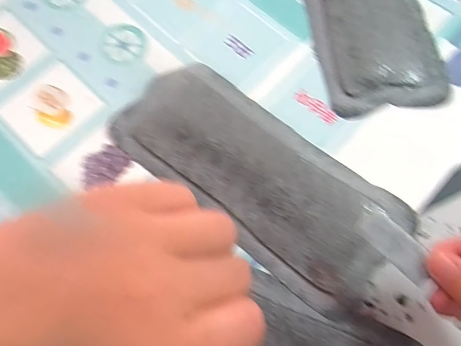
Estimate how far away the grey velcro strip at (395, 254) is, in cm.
20.6
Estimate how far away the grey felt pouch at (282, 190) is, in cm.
27.1
